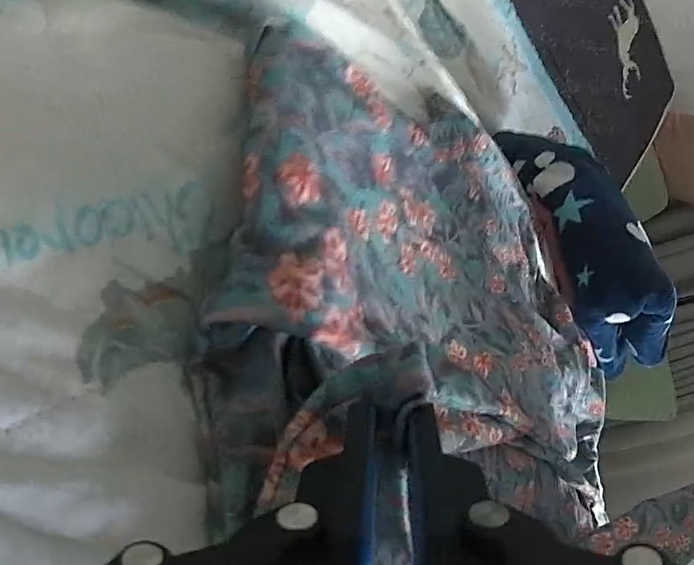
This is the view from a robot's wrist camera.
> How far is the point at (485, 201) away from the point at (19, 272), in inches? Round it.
Somewhere around 12 inches.
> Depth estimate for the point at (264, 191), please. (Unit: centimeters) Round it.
It's about 15 centimeters away.
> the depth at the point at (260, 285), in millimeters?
Roughly 133 millimeters from the viewpoint.
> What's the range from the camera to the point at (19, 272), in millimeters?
Looks like 109 millimeters.
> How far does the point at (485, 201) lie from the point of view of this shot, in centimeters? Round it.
It's roughly 35 centimeters from the lens.
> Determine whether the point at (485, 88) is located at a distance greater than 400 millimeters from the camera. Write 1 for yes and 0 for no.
1
